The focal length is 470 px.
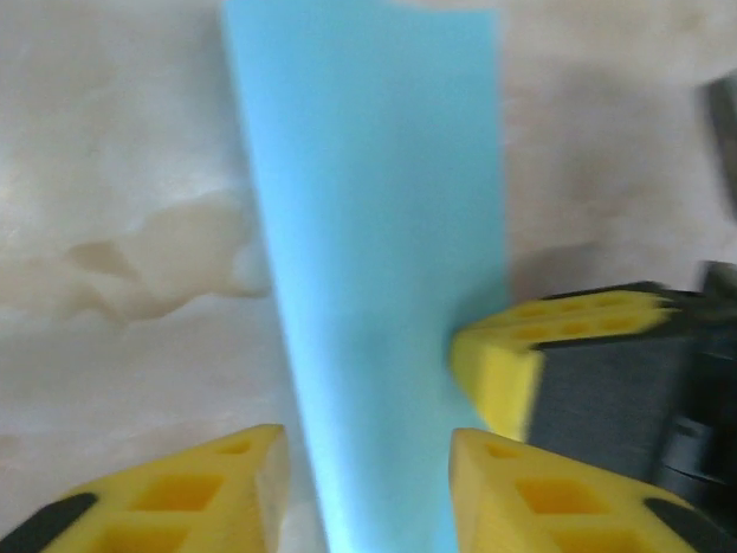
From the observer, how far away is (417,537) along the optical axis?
17.2 centimetres

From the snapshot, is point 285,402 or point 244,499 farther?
point 285,402

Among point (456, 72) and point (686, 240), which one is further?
point (686, 240)

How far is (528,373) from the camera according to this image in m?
0.13

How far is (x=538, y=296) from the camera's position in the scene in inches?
7.05

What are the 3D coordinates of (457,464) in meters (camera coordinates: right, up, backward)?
(0.017, -0.036, -0.088)

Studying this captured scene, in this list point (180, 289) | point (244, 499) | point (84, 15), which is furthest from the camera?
point (180, 289)

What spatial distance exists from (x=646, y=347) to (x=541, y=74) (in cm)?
9.5

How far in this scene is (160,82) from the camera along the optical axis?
10.2cm

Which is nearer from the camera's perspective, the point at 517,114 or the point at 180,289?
the point at 180,289

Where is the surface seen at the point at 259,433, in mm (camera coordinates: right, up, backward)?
(-20, -29, -85)

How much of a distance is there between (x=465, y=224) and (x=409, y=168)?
2.9 cm

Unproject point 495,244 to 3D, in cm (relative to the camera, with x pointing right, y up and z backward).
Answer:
(4.4, 1.1, -16.1)

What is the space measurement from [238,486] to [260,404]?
0.214ft

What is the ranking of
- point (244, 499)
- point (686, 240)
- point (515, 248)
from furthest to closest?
point (686, 240)
point (515, 248)
point (244, 499)

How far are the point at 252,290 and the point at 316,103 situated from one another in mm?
51

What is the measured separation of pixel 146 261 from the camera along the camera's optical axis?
10.8cm

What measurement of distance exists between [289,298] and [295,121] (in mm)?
46

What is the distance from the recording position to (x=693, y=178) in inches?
8.42

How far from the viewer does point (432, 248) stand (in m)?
0.15

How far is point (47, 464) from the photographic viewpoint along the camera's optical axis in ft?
0.35

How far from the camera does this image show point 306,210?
12.4cm

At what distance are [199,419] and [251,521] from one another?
0.197 ft
